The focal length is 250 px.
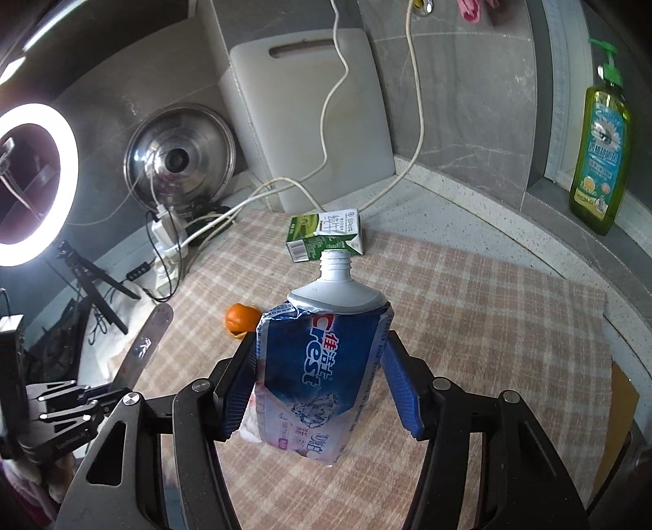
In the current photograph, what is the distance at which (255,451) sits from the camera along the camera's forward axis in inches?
7.66

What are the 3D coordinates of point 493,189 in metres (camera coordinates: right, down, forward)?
(0.285, -0.136, 0.332)

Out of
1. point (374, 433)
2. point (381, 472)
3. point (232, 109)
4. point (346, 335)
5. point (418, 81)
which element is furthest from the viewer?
point (232, 109)

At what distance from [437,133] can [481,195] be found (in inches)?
5.57

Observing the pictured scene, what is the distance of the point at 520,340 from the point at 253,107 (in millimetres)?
501

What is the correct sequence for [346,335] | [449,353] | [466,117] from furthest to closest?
[466,117] > [449,353] > [346,335]

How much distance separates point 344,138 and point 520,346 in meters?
0.446

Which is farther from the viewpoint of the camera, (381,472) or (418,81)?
(418,81)

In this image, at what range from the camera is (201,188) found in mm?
567

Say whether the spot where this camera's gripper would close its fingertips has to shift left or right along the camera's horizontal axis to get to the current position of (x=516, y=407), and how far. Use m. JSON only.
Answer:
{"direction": "right", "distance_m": 0.062}

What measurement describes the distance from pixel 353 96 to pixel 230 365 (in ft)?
1.618

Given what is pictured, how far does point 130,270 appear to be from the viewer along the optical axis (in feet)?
1.670

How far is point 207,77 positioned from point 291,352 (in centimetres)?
67.7

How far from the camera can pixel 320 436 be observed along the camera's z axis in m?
0.097

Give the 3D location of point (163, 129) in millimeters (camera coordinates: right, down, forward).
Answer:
(-387, -346, 451)

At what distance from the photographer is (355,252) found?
354 mm

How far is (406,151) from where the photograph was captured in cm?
47.8

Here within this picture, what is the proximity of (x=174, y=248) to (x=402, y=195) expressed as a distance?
44.8 cm

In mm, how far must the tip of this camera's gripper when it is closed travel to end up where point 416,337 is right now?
163

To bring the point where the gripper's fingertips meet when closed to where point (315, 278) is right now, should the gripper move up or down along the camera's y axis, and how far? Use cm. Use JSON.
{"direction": "up", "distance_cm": 2.7}

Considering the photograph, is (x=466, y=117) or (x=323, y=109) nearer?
(x=466, y=117)

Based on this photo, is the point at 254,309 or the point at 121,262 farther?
the point at 121,262

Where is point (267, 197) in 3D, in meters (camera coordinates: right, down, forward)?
(-0.107, -0.145, 0.474)

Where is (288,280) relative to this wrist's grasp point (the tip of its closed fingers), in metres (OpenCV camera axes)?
(-0.049, -0.024, 0.226)

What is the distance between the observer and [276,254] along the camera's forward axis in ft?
1.315

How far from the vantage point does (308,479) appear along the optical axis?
16.2 cm

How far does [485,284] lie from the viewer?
27.3cm
